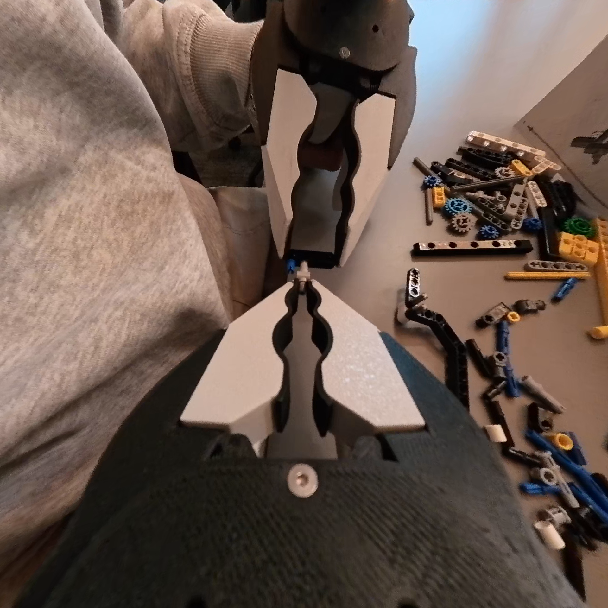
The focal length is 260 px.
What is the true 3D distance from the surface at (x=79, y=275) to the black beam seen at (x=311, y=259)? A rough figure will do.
12cm.
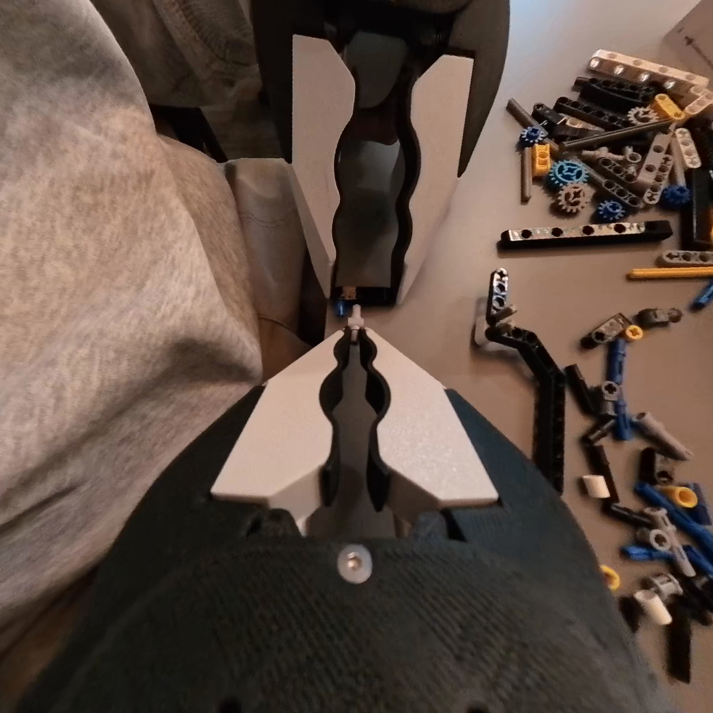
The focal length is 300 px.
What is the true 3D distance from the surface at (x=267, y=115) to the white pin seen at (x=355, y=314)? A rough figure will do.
143cm.
